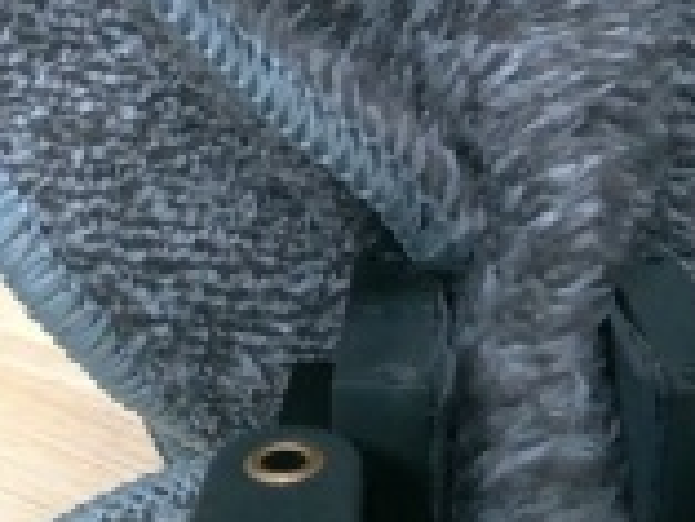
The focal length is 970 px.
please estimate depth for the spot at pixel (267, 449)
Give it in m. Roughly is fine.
The spot at pixel (267, 449) sits about 0.07 m away.
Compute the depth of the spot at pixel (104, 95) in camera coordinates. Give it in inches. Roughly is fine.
It's roughly 4 in from the lens.
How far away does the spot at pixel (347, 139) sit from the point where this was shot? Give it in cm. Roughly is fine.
Its depth is about 9 cm.
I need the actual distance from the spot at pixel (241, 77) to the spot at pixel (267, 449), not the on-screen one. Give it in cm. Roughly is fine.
Somewhere around 3 cm.
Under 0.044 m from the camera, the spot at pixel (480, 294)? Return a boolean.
false
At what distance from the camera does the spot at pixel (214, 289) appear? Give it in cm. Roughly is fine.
Depth: 9 cm.
